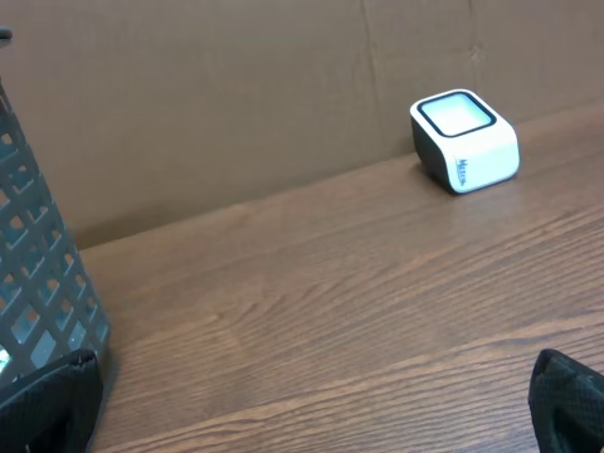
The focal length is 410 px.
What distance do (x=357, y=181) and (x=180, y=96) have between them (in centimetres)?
27.8

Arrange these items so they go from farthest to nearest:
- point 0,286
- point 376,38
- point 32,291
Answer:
point 376,38 > point 32,291 > point 0,286

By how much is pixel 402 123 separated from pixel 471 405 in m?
0.450

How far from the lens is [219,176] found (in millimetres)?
632

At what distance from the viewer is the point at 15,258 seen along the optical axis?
0.835 ft

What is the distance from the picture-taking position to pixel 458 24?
558 millimetres

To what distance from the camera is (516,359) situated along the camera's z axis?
276mm

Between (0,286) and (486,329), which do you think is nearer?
(0,286)

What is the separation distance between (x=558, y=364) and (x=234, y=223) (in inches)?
20.54

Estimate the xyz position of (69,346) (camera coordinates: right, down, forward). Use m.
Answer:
(-0.164, 0.085, 0.289)

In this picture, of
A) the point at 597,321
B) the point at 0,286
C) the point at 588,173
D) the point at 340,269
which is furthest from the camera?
the point at 588,173

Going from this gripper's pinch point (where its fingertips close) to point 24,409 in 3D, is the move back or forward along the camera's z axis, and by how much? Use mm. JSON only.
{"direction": "back", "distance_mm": 23}

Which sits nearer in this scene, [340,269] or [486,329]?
[486,329]

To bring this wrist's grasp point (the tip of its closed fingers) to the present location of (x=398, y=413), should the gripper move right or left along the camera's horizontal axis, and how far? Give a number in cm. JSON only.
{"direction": "right", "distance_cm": 6.3}

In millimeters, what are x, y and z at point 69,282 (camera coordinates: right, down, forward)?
(-177, 43, 312)

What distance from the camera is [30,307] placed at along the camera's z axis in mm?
270

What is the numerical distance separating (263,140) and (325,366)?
387mm

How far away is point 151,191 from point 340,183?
0.292 meters

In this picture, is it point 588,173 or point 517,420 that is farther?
point 588,173

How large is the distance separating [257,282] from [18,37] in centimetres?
44.8

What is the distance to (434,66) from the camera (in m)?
0.580

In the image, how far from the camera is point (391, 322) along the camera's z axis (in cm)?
33.7

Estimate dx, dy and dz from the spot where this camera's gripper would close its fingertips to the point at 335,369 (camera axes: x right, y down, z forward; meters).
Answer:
(0.025, 0.075, 0.216)

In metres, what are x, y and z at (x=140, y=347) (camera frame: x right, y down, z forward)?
(-0.156, 0.117, 0.395)

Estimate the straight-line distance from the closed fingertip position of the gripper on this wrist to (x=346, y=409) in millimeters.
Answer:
207

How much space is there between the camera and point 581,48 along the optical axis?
0.585 m

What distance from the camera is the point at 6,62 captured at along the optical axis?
0.539m
